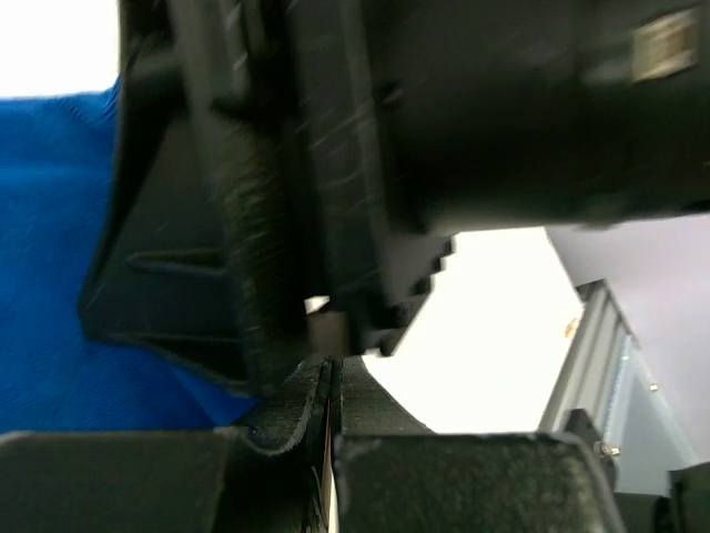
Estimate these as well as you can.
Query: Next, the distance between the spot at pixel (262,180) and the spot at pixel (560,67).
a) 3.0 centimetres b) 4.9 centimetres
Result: b
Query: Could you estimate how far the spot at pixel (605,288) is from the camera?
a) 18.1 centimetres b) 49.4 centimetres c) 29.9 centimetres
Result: b
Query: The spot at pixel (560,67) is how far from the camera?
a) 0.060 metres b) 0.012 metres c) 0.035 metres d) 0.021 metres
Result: a
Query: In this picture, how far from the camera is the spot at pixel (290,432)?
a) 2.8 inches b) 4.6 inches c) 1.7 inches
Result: a
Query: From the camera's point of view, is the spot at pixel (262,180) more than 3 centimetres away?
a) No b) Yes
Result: b
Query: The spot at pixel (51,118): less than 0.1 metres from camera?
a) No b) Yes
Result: a
